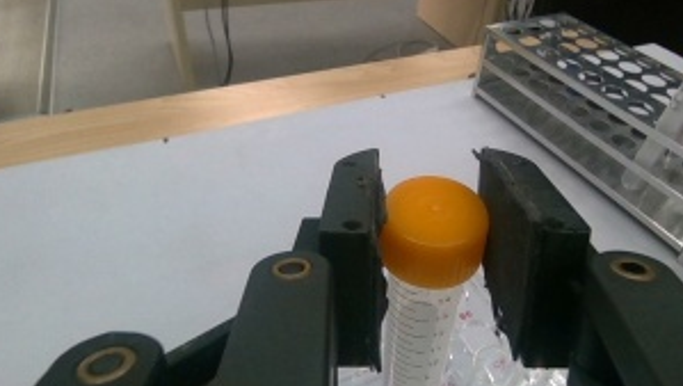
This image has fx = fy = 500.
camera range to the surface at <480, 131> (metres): 0.44
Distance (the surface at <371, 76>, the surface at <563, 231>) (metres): 0.49
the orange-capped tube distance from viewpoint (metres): 0.09
